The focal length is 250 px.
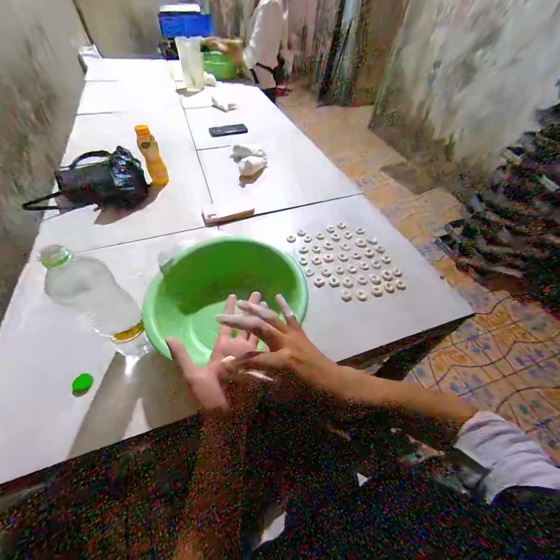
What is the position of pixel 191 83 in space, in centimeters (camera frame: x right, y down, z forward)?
(-52.4, -115.8, 147.2)

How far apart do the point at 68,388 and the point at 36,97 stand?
74.16 inches

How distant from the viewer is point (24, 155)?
1.30m

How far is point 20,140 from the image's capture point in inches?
50.63

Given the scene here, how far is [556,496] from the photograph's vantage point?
0.688ft

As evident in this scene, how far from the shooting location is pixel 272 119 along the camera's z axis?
1.28 meters

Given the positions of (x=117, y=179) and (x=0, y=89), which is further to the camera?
(x=0, y=89)

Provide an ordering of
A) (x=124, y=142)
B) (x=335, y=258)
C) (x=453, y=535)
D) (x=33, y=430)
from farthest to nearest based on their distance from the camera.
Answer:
(x=124, y=142) > (x=335, y=258) > (x=33, y=430) > (x=453, y=535)

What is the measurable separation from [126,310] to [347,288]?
45.6cm

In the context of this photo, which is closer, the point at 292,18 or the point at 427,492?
the point at 427,492

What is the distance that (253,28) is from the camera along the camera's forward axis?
58.05 inches

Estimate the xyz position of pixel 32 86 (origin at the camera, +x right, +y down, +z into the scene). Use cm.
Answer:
(-138.9, -108.6, 140.0)

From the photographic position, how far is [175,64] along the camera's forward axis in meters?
1.73

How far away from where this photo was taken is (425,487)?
271 millimetres

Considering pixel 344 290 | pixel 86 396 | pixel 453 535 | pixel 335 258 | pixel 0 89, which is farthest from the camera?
pixel 0 89

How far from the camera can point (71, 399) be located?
0.43 m

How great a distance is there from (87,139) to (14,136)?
0.62 m

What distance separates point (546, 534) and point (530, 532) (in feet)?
0.04

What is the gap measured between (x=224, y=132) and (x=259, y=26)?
0.93 m

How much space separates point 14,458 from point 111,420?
11.5 centimetres

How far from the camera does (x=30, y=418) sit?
39.1 centimetres

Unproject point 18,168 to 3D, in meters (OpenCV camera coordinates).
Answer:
(-1.294, -0.550, 1.235)
